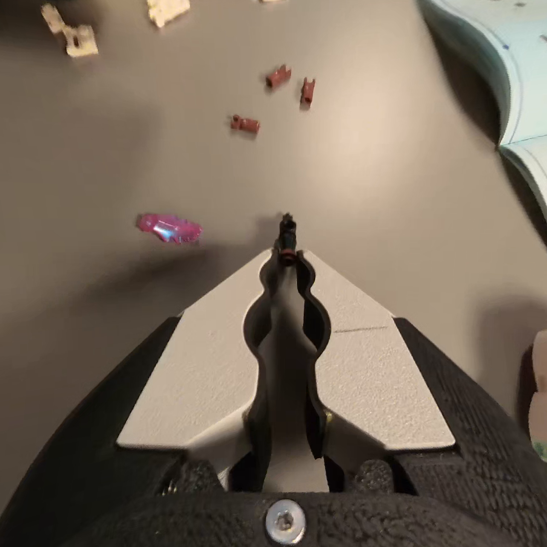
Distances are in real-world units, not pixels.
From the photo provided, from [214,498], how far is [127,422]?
0.027 metres

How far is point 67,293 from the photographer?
0.150 m

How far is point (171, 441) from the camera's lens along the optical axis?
0.213 ft

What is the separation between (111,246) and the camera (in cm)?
15.7

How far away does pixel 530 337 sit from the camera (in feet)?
0.476

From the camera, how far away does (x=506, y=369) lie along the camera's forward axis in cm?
14.1

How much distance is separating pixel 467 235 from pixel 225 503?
157 millimetres

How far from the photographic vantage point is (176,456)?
6.3 centimetres

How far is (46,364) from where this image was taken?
0.460 feet

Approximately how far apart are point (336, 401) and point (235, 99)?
0.166m

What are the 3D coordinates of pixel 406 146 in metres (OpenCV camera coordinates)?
(0.069, -0.065, 0.176)

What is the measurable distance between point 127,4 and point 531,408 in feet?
0.933

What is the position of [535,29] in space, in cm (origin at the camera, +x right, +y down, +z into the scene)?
(13.4, -12.4, 17.3)

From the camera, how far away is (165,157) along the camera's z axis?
0.564ft

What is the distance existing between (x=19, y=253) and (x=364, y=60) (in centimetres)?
19.9

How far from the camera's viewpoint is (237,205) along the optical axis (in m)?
0.164

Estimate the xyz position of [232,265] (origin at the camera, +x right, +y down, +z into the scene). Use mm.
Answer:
(-18, -3, 155)
